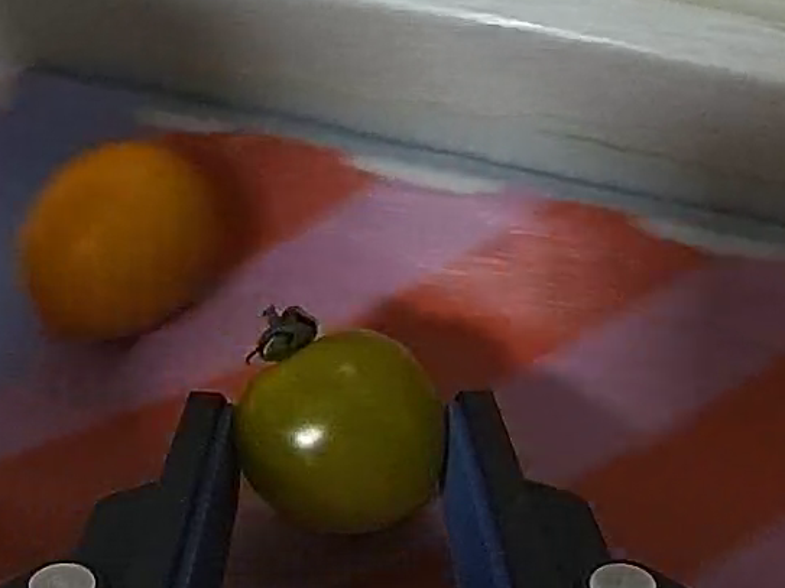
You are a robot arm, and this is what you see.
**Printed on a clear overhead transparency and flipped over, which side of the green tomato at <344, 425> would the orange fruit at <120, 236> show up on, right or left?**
Right

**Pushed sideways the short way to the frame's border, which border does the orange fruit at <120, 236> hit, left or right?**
Left

